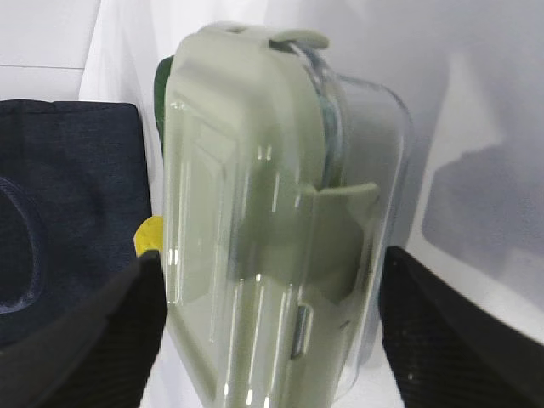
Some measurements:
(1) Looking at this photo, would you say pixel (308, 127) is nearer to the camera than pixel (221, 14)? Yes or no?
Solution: yes
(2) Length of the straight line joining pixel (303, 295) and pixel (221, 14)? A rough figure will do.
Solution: approx. 19 cm
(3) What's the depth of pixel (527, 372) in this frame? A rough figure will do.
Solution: approx. 6 cm
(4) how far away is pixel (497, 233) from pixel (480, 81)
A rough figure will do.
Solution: approx. 4 cm
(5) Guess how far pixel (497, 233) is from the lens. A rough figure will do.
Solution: approx. 12 cm
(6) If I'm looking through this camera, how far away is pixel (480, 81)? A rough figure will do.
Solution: approx. 11 cm
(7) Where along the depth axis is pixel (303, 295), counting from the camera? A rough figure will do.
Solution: approx. 11 cm
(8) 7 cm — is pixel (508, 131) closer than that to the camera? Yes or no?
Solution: no
